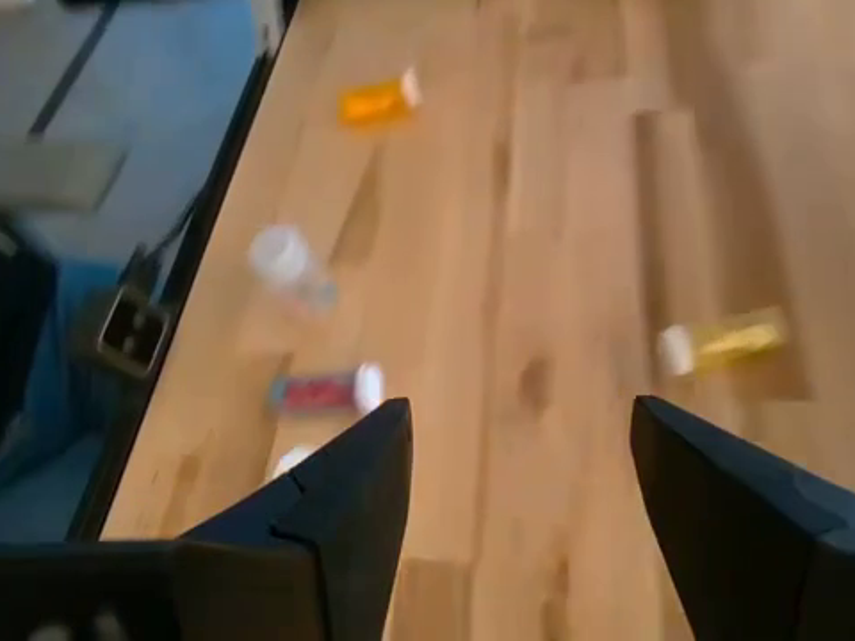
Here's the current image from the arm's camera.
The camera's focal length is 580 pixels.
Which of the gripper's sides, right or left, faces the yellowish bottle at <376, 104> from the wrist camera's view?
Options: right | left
left

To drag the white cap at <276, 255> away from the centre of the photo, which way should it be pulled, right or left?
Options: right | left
left

